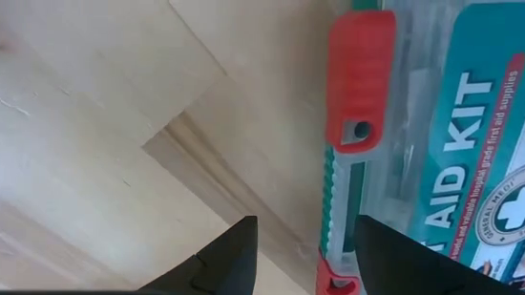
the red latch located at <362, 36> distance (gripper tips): 63 mm.
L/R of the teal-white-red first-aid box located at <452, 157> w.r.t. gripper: Right.
